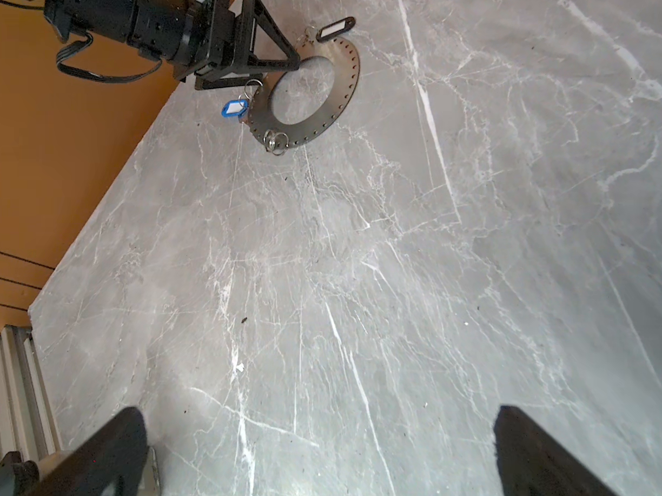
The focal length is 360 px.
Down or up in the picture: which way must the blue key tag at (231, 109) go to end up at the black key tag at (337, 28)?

up

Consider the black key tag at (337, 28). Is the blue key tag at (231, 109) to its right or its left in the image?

left

